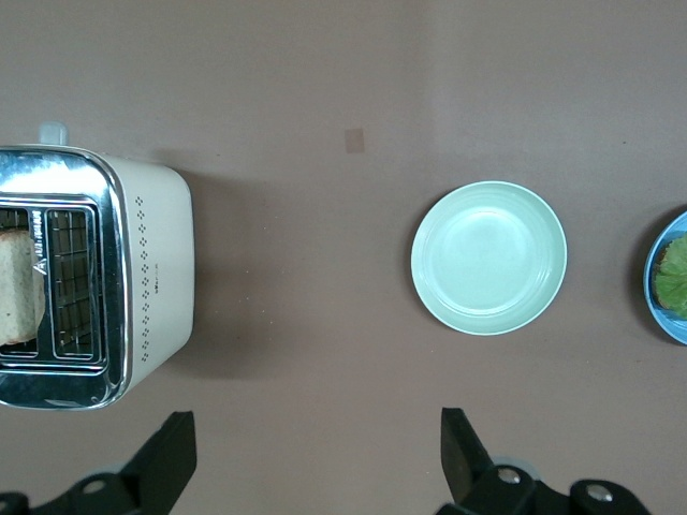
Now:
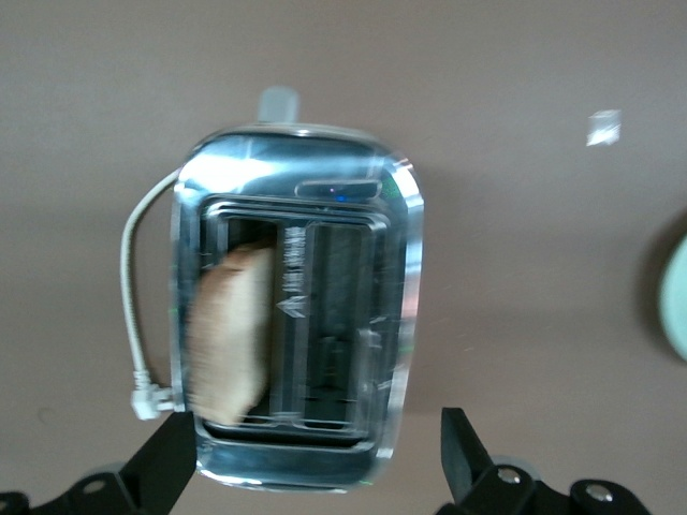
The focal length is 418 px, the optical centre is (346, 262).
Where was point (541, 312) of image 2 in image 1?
[325, 292]
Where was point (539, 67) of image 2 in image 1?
[298, 99]
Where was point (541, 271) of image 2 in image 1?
[320, 258]
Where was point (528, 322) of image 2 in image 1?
[316, 300]
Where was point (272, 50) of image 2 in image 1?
[97, 96]
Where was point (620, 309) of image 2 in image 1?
[390, 287]
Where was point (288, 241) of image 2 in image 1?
[33, 221]
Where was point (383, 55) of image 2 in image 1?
[180, 96]
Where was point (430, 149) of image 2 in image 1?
[222, 165]
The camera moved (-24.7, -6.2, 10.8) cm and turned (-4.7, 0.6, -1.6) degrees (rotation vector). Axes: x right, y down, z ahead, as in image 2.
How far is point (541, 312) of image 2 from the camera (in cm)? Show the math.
Match in image 1: (325, 292)
Lens distortion: small
Corrected for the turn = (325, 292) rotated by (4.7, -0.6, 1.6) degrees = (320, 257)
Disparity in x = 320 − 541 = -221 px
Pixels from centre = 320 − 346 = -26 px
Depth = (focal length × move right − pixels from centre × move ahead) / disparity = (418 × (-24.7) − (-26) × 10.8) / (-221) = (-10324.6 − (-280.8)) / (-221) = -10043.8 / (-221) = 45.4 cm
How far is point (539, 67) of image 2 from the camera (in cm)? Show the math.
Match in image 1: (298, 99)
Lens distortion: small
Corrected for the turn = (298, 99) rotated by (4.7, -0.6, 1.6) degrees = (297, 56)
Disparity in x = 297 − 539 = -242 px
Pixels from centre = 297 − 346 = -49 px
Depth = (focal length × move right − pixels from centre × move ahead) / disparity = (418 × (-24.7) − (-49) × 10.8) / (-242) = (-10324.6 − (-529.2)) / (-242) = -9795.4 / (-242) = 40.5 cm
